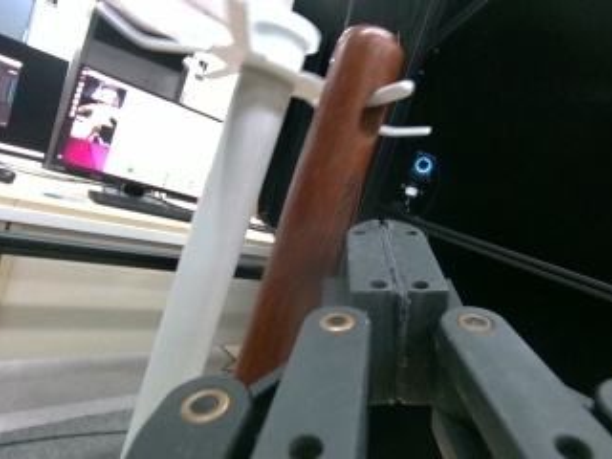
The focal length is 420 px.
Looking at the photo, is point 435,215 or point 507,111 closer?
point 507,111

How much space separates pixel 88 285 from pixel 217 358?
82.1cm

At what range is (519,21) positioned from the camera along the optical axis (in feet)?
3.73

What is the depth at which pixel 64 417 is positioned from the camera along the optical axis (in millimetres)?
1410

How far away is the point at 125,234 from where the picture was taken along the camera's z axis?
131.7 cm

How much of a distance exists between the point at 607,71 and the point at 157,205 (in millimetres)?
1495

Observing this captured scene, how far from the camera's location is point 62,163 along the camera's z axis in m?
1.43

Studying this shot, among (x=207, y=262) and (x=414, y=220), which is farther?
(x=414, y=220)

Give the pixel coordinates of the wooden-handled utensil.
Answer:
(329,192)

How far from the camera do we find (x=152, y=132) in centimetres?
156.8

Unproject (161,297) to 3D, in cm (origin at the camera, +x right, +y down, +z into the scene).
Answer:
(-50.9, 24.2, 151.6)

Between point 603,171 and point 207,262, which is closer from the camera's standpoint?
point 207,262

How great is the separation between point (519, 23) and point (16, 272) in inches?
62.47

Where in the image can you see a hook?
[387,92]

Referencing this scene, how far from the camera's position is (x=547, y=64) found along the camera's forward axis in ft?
3.52

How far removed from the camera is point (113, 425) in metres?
1.44

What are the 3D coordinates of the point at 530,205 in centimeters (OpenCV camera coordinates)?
(61.7, -6.5, 108.5)

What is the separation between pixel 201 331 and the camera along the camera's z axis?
0.470ft

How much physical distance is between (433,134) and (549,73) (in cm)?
38.3
